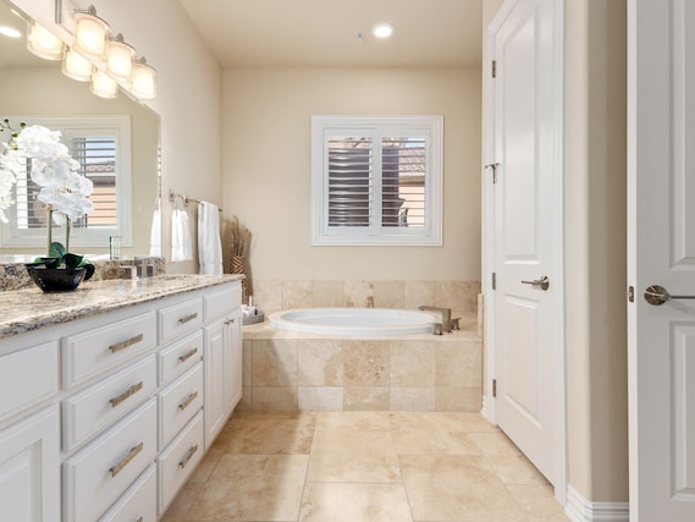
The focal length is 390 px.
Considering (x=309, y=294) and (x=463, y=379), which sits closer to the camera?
(x=463, y=379)

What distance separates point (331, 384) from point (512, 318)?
3.94ft

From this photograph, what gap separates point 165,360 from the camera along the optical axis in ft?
4.51

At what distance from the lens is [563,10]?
1581mm

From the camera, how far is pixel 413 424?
235 cm

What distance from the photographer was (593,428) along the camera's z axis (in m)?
1.47

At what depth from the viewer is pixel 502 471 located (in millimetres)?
1869

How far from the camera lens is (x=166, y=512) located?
60.9 inches

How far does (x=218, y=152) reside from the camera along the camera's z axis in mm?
3491

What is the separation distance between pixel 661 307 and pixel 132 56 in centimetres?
257

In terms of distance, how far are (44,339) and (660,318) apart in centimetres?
176

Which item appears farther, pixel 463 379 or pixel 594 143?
pixel 463 379

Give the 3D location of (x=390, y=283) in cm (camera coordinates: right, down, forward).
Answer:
(39, 20, 357)

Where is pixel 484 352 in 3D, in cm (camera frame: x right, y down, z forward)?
(87, 59, 248)

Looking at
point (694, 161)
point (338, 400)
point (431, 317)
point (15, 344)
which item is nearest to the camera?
point (15, 344)

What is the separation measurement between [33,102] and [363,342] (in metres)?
2.03

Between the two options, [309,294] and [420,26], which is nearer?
[420,26]

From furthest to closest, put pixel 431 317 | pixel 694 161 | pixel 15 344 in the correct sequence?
pixel 431 317 → pixel 694 161 → pixel 15 344

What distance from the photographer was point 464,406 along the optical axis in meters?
2.54

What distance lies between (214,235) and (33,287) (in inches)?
65.6

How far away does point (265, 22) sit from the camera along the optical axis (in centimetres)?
286

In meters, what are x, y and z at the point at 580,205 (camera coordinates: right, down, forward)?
(0.90, -0.21, 1.50)

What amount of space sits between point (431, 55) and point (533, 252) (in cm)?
229
